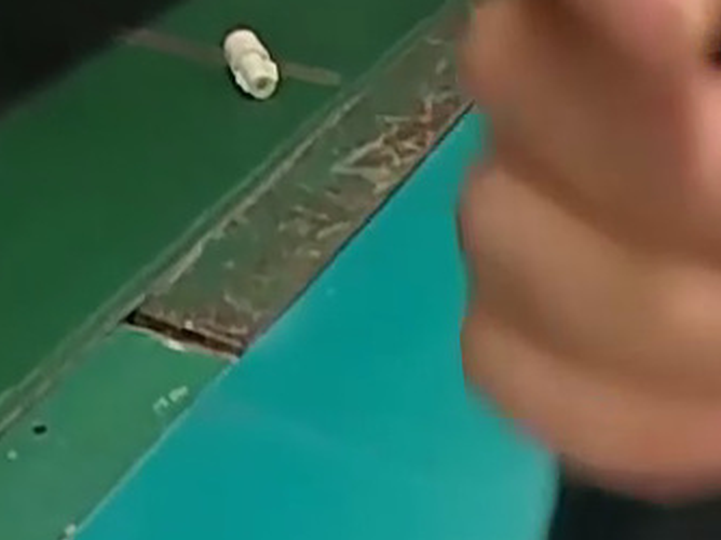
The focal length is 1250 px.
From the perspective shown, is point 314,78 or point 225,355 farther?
point 314,78

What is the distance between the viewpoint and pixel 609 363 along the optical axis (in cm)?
14.4

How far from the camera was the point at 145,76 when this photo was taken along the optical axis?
64.1 centimetres

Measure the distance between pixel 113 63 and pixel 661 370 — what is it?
0.553 metres

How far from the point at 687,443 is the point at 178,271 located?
0.347 metres

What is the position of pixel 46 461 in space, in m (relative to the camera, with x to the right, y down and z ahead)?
(-0.099, 0.060, 0.392)

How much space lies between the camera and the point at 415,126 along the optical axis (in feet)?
1.889

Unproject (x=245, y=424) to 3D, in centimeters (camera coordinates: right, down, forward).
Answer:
(-3.7, 5.0, 40.4)

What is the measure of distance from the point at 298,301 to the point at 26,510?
133mm

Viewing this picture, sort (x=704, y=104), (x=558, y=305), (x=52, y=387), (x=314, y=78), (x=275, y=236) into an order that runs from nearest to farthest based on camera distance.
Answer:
(x=704, y=104) → (x=558, y=305) → (x=52, y=387) → (x=275, y=236) → (x=314, y=78)

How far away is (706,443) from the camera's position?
14.3 cm

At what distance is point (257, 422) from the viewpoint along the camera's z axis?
16.01 inches

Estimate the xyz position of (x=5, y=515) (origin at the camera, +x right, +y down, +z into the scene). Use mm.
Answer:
(-106, 73, 372)

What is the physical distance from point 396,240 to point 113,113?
208 millimetres

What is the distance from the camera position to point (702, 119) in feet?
0.416

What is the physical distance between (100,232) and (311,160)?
128mm

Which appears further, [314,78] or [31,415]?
[314,78]

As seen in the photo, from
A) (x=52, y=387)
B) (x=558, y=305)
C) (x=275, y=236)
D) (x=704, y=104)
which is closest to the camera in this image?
(x=704, y=104)

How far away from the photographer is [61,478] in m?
0.385

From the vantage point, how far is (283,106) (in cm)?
61.6

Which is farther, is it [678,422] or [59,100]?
[59,100]

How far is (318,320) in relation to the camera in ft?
1.496
